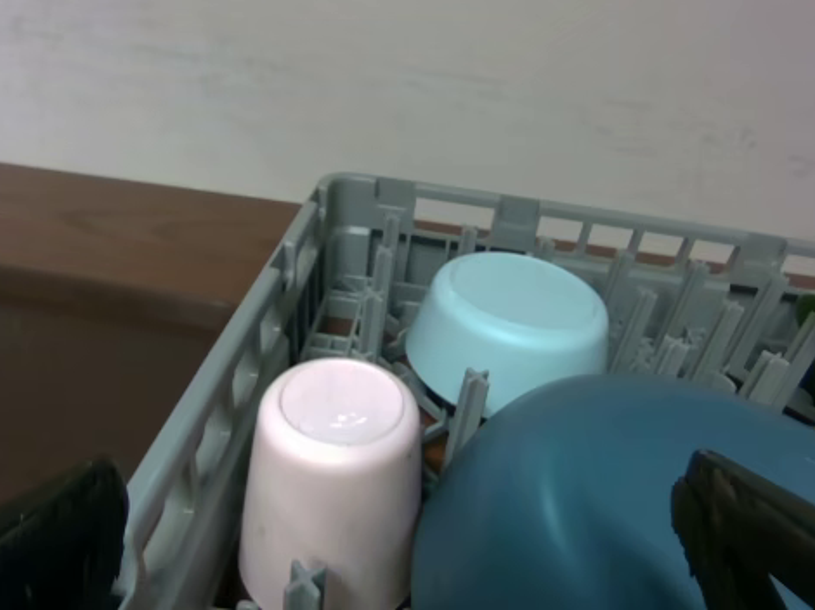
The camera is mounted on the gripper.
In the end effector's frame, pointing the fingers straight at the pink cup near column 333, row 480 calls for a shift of 1.9 cm to the left and 5.8 cm down.
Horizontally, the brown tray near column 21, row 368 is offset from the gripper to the left.
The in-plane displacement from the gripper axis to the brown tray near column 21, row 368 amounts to 22.9 cm to the left and 11.2 cm down.
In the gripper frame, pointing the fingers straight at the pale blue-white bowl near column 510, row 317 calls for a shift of 5.8 cm to the right and 5.7 cm down.
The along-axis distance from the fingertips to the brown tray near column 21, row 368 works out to 22.0 cm.
